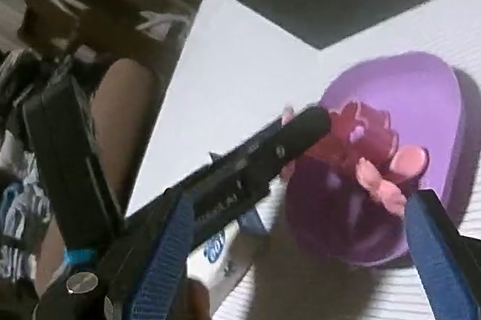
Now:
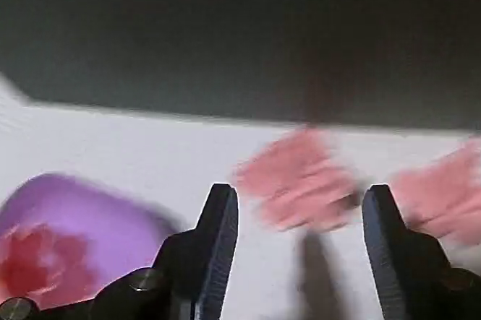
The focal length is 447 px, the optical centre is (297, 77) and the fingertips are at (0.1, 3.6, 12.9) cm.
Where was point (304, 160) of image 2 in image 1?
out of view
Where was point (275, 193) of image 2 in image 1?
out of view
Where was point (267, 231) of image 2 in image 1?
out of view
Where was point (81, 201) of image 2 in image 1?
[382, 71]
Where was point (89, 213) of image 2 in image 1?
[388, 79]
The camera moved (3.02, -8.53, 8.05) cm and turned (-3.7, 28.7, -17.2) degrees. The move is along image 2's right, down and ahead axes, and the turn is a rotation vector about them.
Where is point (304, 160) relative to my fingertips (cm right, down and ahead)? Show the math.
In image 1: out of view, so can't triangulate
Depth by eye ≈ 16.5 cm
Right of the camera = (x - centre x) * depth / focal length = (304 - 297) * 16.5 / 447 = 0.3 cm
Down from the camera = (y - centre y) * depth / focal length = (160 - 77) * 16.5 / 447 = 3.1 cm
From the fingertips = (right, down, depth) - fingertips = (0.3, 3.1, 16.5) - (0.1, 3.6, 12.9) = (0.2, -0.5, 3.6) cm
Between the fingers? no
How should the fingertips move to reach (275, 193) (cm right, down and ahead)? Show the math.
In image 1: out of view, so can't triangulate
Depth by eye ≈ 17.3 cm
Right of the camera = (x - centre x) * depth / focal length = (275 - 297) * 17.3 / 447 = -0.9 cm
Down from the camera = (y - centre y) * depth / focal length = (193 - 77) * 17.3 / 447 = 4.5 cm
From the fingertips = (right, down, depth) - fingertips = (-0.9, 4.5, 17.3) - (0.1, 3.6, 12.9) = (-1.0, 0.9, 4.4) cm
Between the fingers? no
